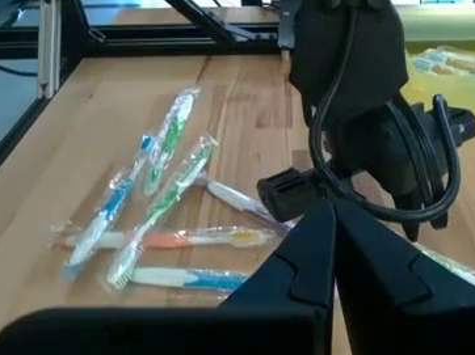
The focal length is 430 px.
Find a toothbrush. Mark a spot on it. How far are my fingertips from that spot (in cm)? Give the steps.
Where the fingertips would meet: pixel (339, 213), depth ≈ 10.9 cm
Toothbrush: pixel (110, 208), depth ≈ 39.0 cm
Ahead = object depth - fingertip depth = 39.0 - 10.9 = 28.1 cm
Right of the fingertips ≈ -18.3 cm
Down from the fingertips ≈ 4.4 cm
Distance = sqrt(ahead^2 + right^2 + down^2) = sqrt(28.1^2 + (-18.3)^2 + 4.4^2) = 33.8 cm
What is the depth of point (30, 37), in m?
0.656
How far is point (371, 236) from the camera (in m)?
0.081
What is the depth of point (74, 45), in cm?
61.6
